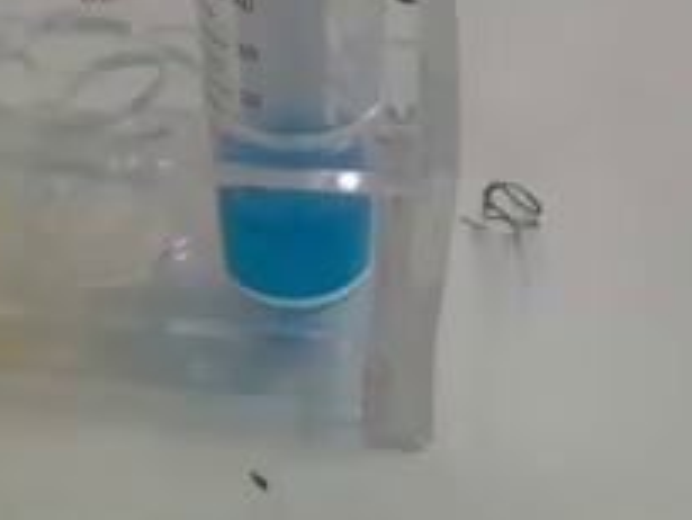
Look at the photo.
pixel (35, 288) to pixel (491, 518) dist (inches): 3.9
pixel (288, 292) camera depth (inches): 7.6
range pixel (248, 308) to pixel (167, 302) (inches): 0.7
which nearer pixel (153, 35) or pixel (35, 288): pixel (35, 288)
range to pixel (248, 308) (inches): 8.9
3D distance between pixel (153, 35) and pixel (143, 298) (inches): 4.0
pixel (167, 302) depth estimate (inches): 8.7
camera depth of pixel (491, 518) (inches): 8.1
